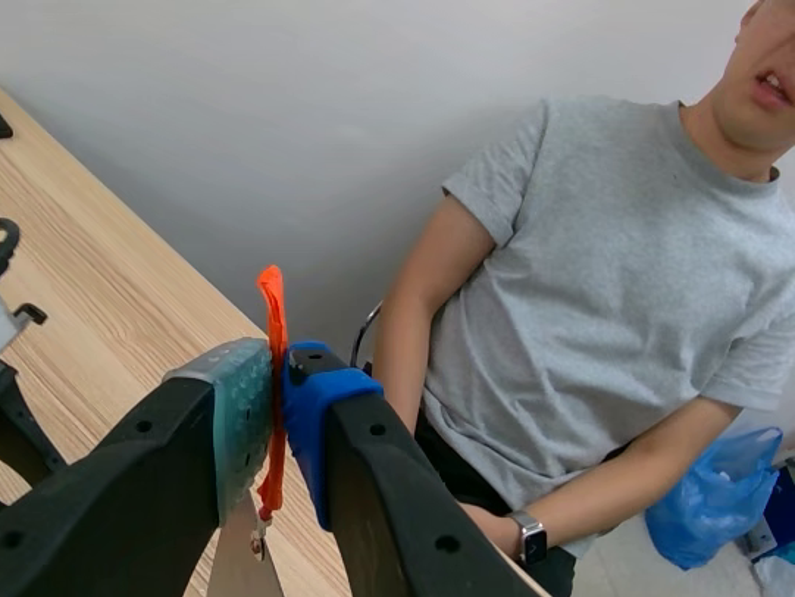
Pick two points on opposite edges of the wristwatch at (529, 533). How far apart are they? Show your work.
Real size ≈ 6.4 cm
Opposite edges: (525, 512), (536, 562)
Apparent size = √((536 − 525)² + (562 − 512)²) = 51 px
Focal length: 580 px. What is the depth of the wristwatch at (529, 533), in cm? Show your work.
Depth = focal length × real size / apparent size = 580 × 6.4 / 51 = 72.8 cm
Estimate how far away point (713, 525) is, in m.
1.63
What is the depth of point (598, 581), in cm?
156.2
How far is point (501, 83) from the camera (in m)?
0.85
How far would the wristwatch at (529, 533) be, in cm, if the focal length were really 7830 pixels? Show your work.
Depth = focal length × real size / apparent size = 7830 × 6.4 / 51 = 982.6 cm
